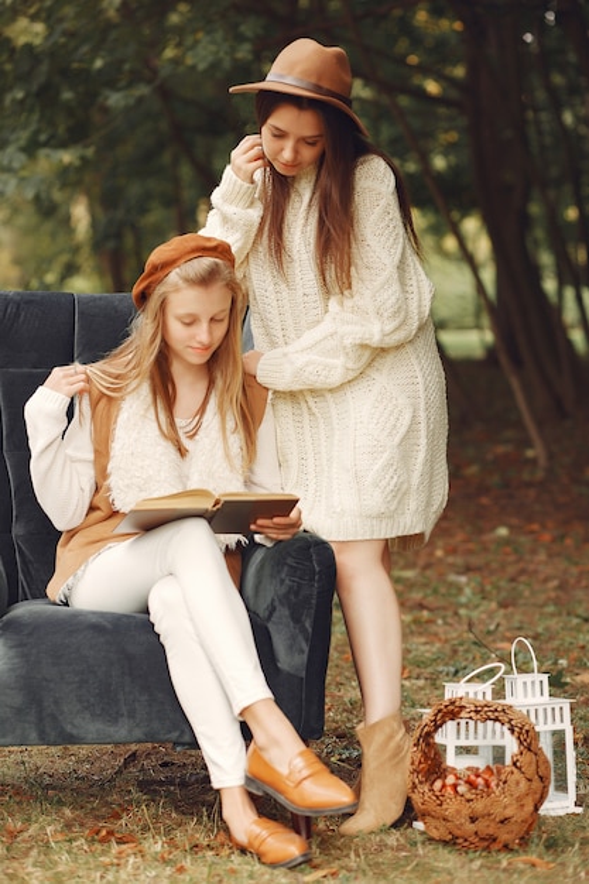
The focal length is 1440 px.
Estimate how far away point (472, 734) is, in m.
3.571
